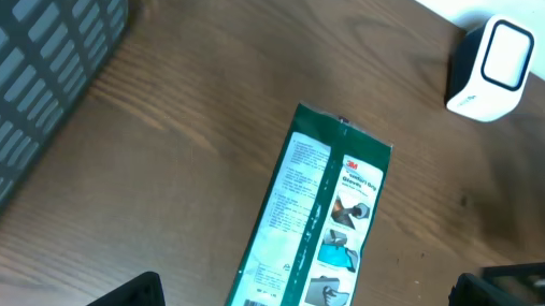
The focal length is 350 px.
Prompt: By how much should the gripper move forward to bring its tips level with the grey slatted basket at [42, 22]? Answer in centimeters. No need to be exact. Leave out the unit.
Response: 16

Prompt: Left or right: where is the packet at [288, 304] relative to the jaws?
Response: left

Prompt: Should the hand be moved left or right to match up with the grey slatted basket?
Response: left

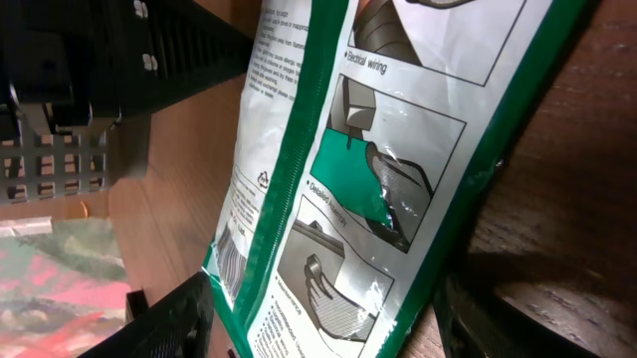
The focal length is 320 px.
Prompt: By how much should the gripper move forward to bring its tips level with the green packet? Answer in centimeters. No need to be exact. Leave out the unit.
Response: 3

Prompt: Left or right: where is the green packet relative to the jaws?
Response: right

